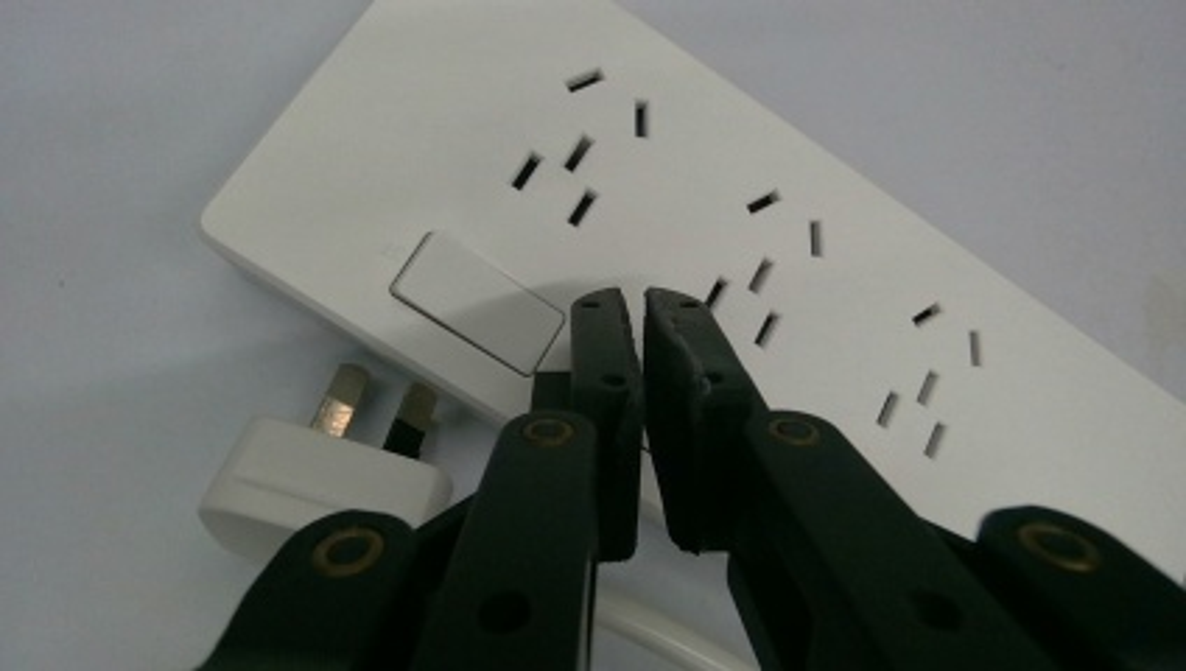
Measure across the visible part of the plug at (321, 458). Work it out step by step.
Physical size ≈ 3.4 cm
Edges: (210, 485), (422, 434)
Apparent size = √((422 − 210)² + (485 − 434)²) = 218 px
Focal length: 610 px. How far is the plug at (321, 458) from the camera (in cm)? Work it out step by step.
Depth = focal length × physical size ÷ apparent size = 610 × 3.4 ÷ 218 = 9.5 cm
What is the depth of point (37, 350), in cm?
11.6
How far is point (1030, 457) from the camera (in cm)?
13.2
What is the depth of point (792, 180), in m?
0.13
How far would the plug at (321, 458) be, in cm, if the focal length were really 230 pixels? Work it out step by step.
Depth = focal length × physical size ÷ apparent size = 230 × 3.4 ÷ 218 = 3.6 cm
